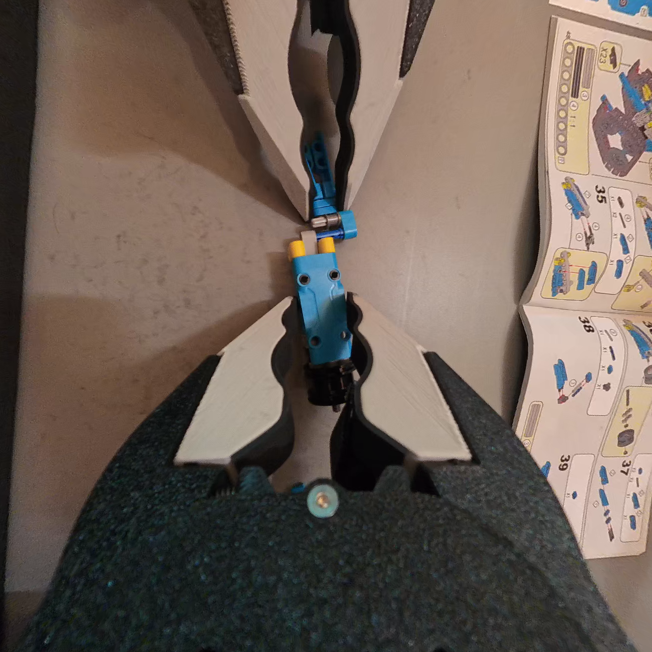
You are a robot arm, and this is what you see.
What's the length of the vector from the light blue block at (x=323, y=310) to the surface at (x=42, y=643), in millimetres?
123mm.
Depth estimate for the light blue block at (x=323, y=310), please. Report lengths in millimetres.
142mm.
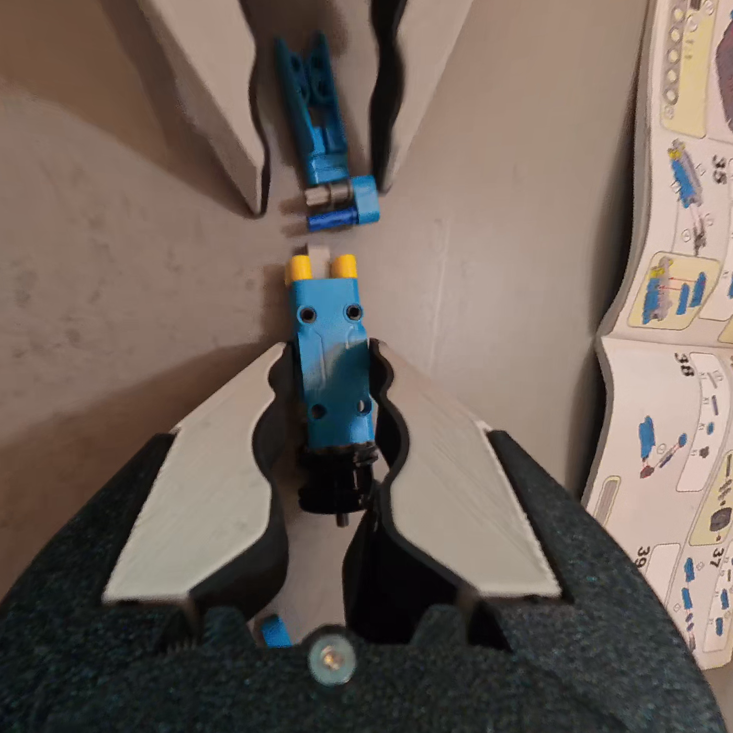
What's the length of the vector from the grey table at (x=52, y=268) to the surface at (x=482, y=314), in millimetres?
159mm.
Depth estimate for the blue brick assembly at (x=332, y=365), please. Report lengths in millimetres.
142mm.
